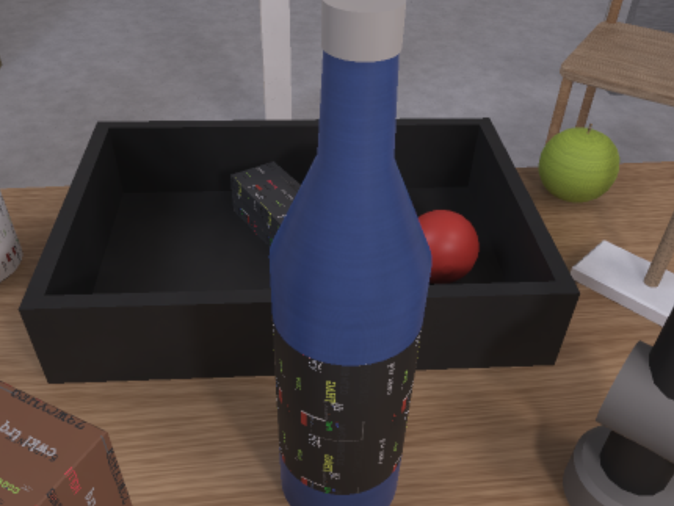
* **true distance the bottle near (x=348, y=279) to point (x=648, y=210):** 0.510m
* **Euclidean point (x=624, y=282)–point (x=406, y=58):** 2.442m
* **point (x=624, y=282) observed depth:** 0.563m
